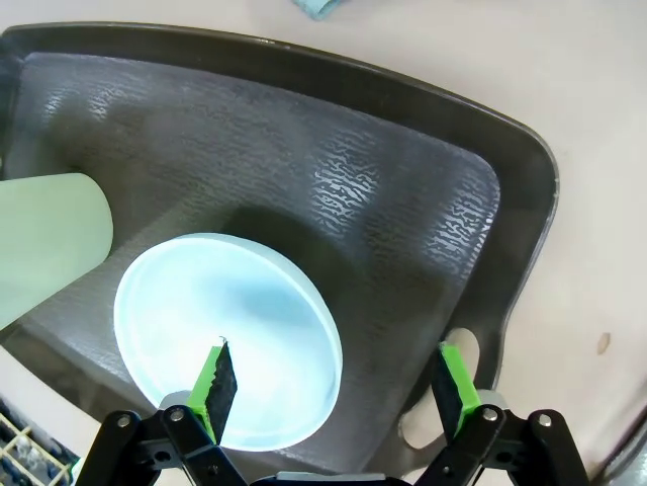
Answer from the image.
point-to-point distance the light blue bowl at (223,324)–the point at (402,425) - 124 mm
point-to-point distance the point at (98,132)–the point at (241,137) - 107 mm
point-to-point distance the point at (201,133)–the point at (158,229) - 65 mm
